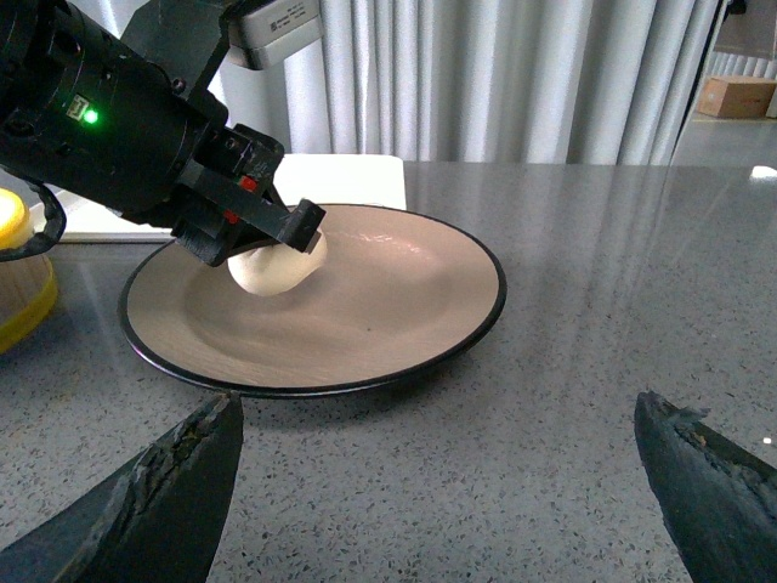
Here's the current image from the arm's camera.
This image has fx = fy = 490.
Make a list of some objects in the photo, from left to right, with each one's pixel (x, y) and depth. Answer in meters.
1. yellow and brown object: [28, 286]; 0.332 m
2. cream round object: [272, 270]; 0.289 m
3. white board: [322, 179]; 0.629 m
4. brown oval plate: [397, 295]; 0.329 m

